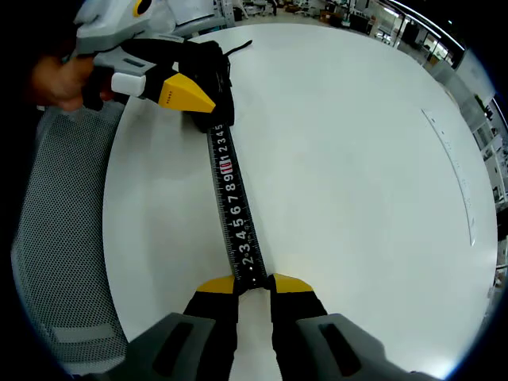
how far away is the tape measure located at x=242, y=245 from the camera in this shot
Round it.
About 5 in from the camera.
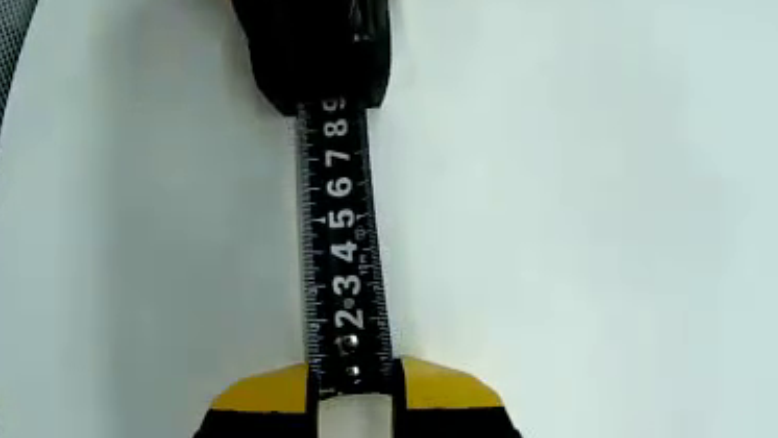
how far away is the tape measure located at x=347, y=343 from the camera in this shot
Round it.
About 5 in from the camera.
